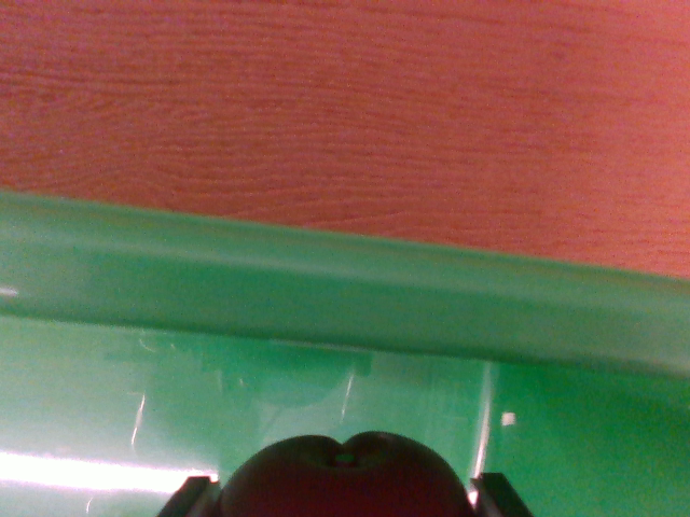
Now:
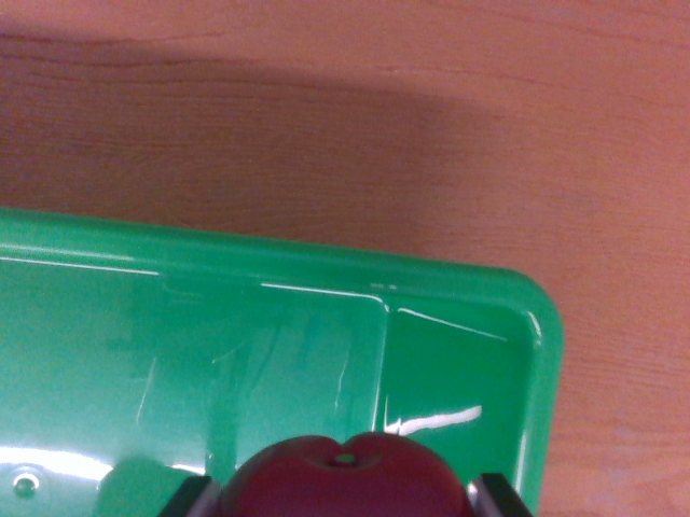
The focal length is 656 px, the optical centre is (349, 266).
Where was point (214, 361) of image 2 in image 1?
[219, 433]
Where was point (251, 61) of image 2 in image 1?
out of view
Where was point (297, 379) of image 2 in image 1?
hidden
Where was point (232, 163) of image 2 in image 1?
[250, 113]
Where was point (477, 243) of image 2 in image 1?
[634, 246]
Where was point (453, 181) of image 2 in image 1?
[602, 146]
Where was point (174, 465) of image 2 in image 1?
out of view
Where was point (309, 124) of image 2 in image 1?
[377, 50]
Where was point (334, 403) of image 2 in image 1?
hidden
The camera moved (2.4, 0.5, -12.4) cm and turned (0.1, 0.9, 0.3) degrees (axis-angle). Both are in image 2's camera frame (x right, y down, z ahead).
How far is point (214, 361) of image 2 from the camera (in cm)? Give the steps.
Match in image 1: (219, 433)
Lens distortion: small
With the camera's turn undone = (219, 433) rotated by (-0.1, -0.9, -0.3) degrees = (209, 435)
Shift in y = 435 − 361 = 74 px
Pixels from centre = 435 − 266 = 169 px
Depth = (focal length × move down − pixels from centre × move ahead) ÷ shift = (656 × 0.5 − 169 × (-12.4)) ÷ 74 = (328 − (-2095.6)) ÷ 74 = 2423.6 ÷ 74 = 32.8 cm
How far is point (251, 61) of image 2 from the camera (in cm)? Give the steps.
Match in image 1: out of view, so can't triangulate
Depth by eye ≈ 31.2 cm
